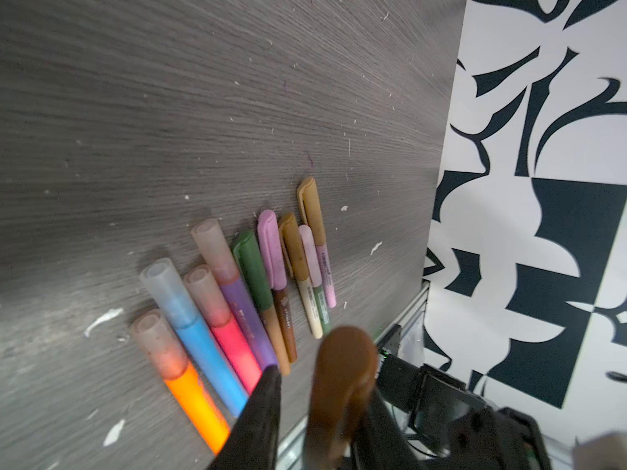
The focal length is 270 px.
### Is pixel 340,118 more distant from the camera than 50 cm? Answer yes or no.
no

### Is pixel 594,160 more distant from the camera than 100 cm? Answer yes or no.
no

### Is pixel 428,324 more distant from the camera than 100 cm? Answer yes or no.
no

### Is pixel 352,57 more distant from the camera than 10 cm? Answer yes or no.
yes

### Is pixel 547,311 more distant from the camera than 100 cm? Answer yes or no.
no

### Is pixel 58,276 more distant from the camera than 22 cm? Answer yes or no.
no

